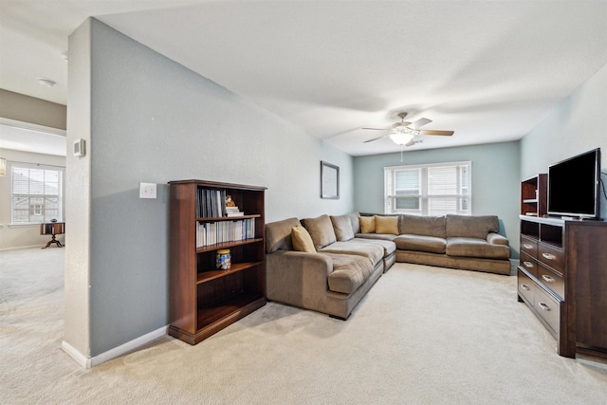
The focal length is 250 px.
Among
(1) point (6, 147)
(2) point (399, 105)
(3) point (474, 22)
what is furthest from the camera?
(1) point (6, 147)

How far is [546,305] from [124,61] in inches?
157

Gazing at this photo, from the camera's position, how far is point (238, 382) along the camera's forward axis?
1.57m

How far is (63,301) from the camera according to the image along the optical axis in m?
2.91

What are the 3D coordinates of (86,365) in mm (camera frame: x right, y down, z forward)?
(-1485, 1118, 1700)

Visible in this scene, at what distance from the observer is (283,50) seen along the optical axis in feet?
6.71

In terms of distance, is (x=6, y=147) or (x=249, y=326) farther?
(x=6, y=147)

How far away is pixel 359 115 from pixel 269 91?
1362 millimetres

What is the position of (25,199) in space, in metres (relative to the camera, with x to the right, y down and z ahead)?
(-6.90, -0.07, 6.15)

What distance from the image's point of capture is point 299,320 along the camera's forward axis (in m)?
2.45

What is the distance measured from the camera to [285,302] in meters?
2.78

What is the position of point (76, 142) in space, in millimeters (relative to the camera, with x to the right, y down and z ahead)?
(-1625, -427, 1775)

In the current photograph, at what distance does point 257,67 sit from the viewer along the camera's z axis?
7.58 feet

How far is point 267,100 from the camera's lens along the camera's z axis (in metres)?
3.03

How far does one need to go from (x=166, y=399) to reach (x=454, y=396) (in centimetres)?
167

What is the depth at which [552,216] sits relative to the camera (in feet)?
9.59

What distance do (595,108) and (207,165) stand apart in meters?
3.79

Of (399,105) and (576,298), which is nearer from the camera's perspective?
(576,298)

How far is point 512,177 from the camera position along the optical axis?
4910 mm

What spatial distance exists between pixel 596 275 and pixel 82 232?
371 cm

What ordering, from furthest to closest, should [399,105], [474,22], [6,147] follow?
[6,147] > [399,105] > [474,22]

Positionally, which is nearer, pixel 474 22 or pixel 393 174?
pixel 474 22

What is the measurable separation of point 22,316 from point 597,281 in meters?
5.03
